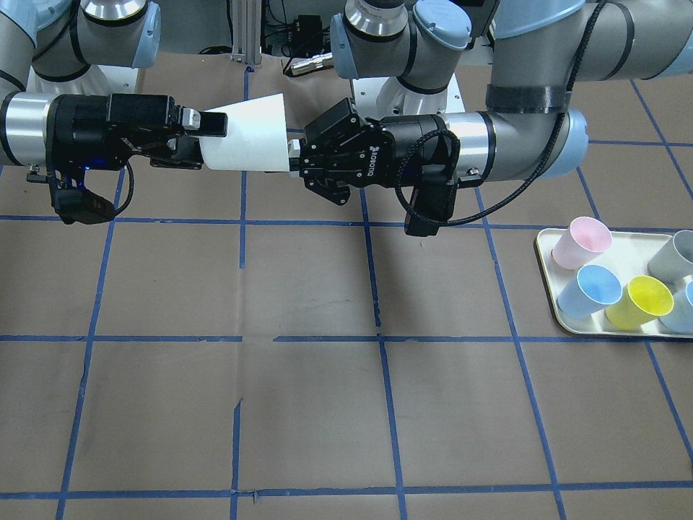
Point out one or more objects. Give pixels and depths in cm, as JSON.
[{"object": "grey plastic cup", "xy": [680, 258], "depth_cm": 89.2}, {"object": "pink plastic cup", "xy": [585, 237], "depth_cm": 93.4}, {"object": "cream plastic tray", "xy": [554, 276], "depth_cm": 93.6}, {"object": "aluminium frame post", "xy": [245, 14], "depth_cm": 109.2}, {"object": "yellow plastic cup", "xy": [645, 297], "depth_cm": 87.4}]
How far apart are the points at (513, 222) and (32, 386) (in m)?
0.919
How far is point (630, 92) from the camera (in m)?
1.199
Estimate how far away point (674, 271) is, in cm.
91.6
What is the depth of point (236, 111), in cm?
48.3
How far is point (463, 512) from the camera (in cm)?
73.6
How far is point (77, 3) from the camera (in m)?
0.874
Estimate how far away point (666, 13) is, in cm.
48.8
